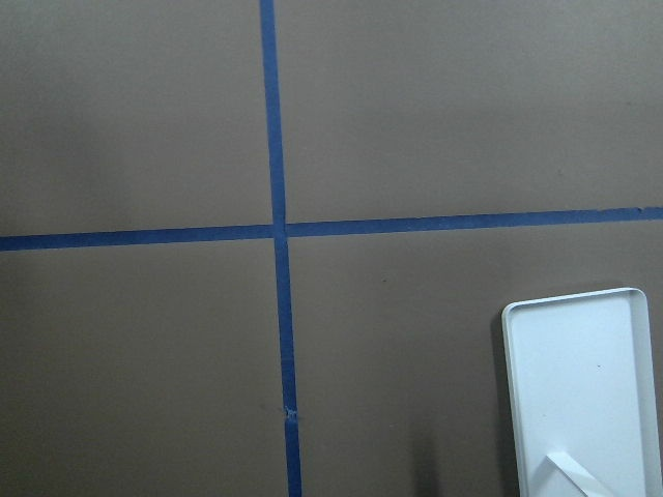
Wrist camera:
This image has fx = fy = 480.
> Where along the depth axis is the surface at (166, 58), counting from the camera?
The surface at (166, 58) appears at a camera distance of 0.335 m.
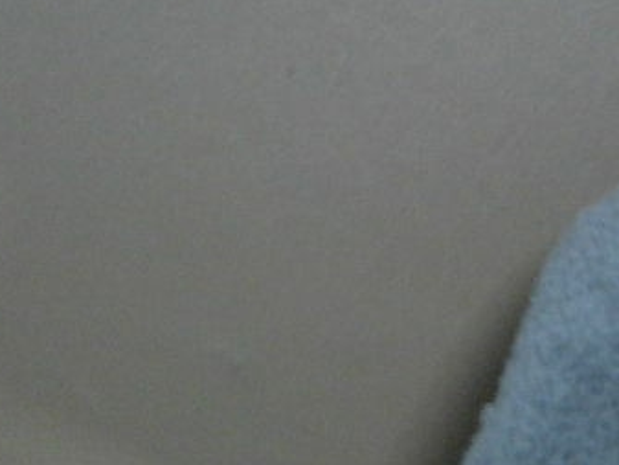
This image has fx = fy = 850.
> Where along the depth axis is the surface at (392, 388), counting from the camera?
The surface at (392, 388) appears at a camera distance of 0.173 m.
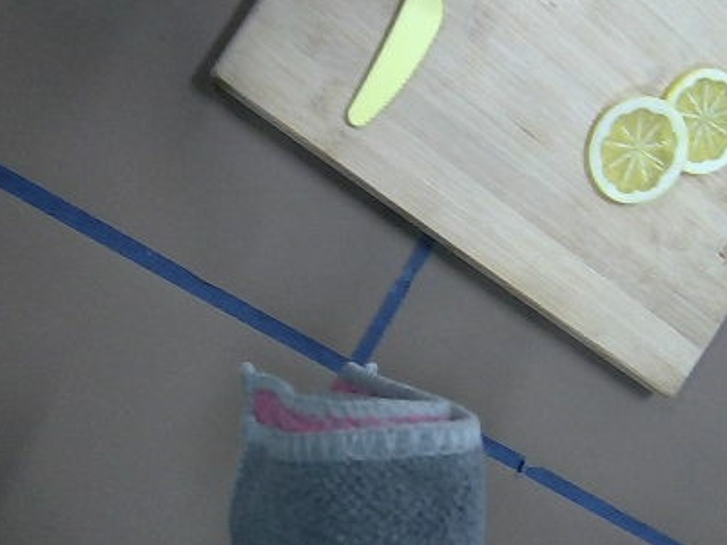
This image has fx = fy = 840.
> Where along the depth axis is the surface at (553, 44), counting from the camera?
The surface at (553, 44) appears at a camera distance of 0.451 m.
